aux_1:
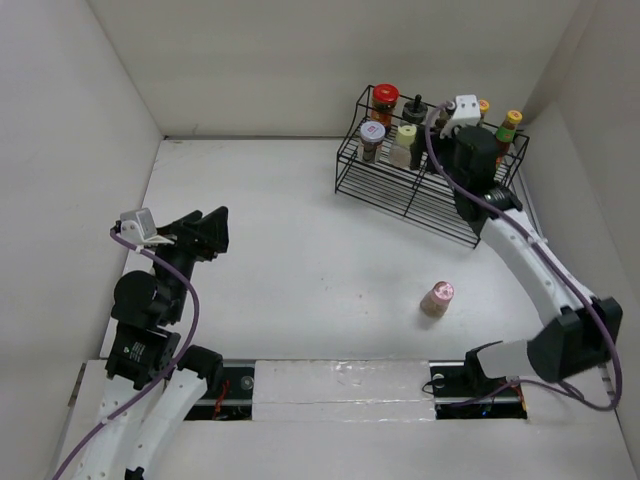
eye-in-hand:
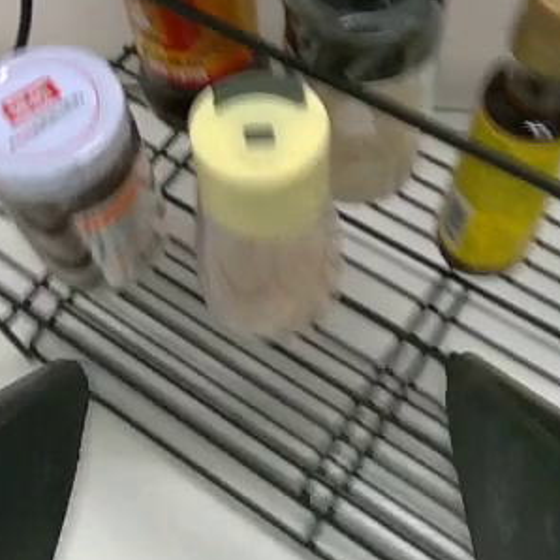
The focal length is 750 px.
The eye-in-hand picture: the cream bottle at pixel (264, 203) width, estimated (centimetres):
4.6
